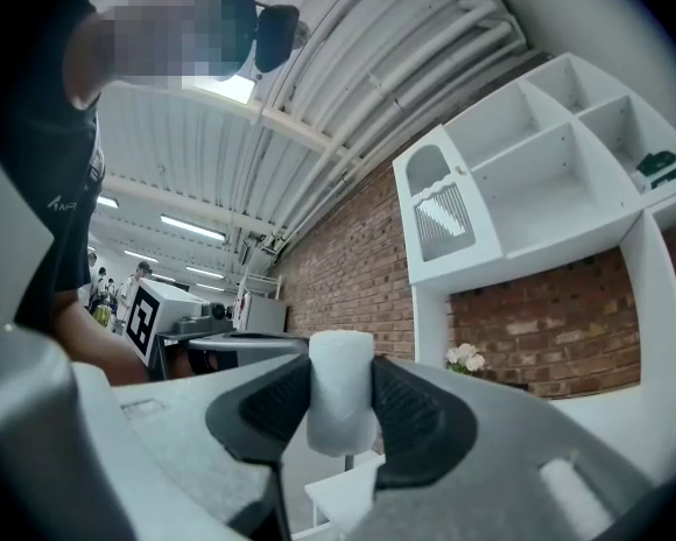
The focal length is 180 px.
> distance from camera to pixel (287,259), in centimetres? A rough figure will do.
about 329 centimetres
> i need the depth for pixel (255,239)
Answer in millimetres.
about 3603 millimetres
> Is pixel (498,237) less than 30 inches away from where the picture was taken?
yes
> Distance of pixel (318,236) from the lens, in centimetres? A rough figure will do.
about 229 centimetres
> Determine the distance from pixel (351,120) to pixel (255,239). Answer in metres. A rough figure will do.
about 3.15 metres
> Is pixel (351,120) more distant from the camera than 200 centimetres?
no
